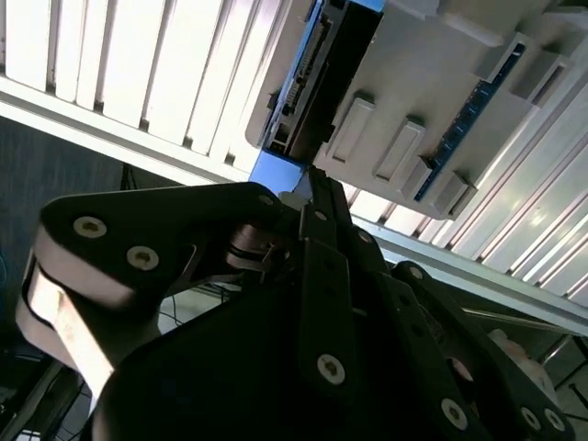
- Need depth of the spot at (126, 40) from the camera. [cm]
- 28cm
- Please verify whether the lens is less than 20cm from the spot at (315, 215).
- yep
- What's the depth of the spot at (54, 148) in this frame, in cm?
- 119cm
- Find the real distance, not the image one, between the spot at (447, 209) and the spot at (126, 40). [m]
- 0.29m
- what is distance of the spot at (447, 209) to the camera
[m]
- 0.31m
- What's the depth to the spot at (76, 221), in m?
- 0.07m
